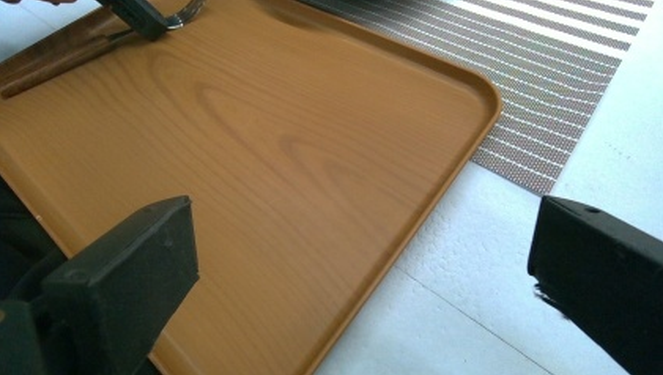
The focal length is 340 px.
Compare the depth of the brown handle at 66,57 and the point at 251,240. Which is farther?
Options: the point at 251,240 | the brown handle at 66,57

the brown handle at 66,57

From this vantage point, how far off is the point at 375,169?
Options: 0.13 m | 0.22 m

0.22 m

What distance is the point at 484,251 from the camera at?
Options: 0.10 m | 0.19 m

0.19 m

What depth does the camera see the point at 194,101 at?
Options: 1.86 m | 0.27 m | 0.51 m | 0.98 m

0.27 m

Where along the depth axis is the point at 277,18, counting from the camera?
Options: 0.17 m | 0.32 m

0.32 m

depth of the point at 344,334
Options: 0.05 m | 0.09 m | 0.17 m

0.17 m

